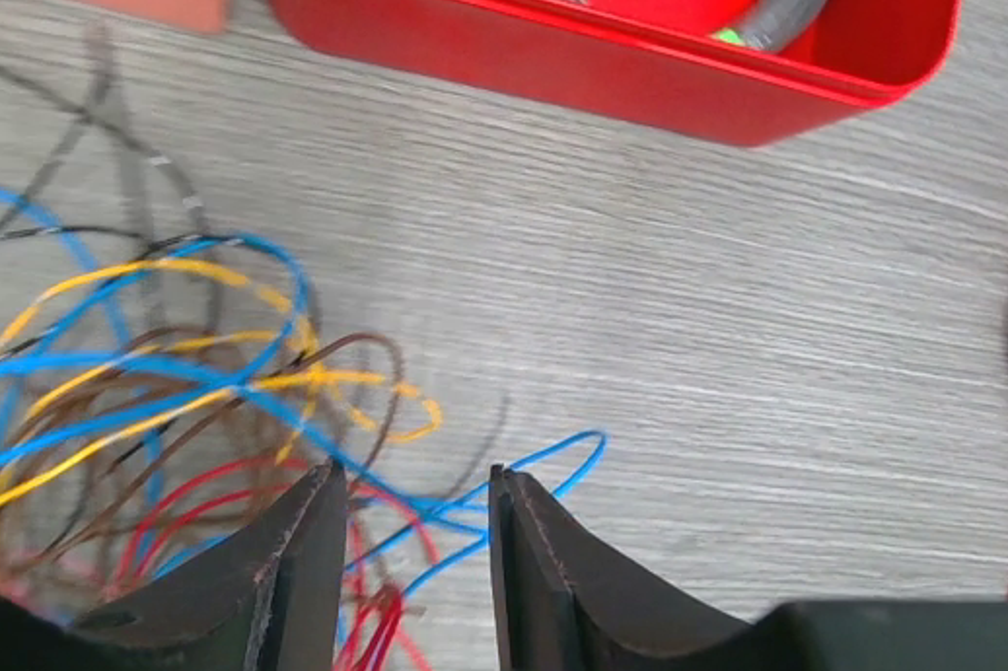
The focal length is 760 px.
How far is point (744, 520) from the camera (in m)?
0.273
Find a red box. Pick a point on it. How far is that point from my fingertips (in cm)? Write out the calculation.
Where the fingertips would meet: at (420, 492), depth ~ 14.9 cm
Red box: at (438, 6), depth ~ 18.0 cm
Ahead = object depth - fingertip depth = 18.0 - 14.9 = 3.1 cm
Right of the fingertips ~ 0.4 cm
Down from the fingertips ~ -11.1 cm
Distance = sqrt(ahead**2 + right**2 + down**2) = sqrt(3.1**2 + 0.4**2 + (-11.1)**2) = 11.5 cm
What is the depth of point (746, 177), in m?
0.260
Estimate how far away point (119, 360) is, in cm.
21.0
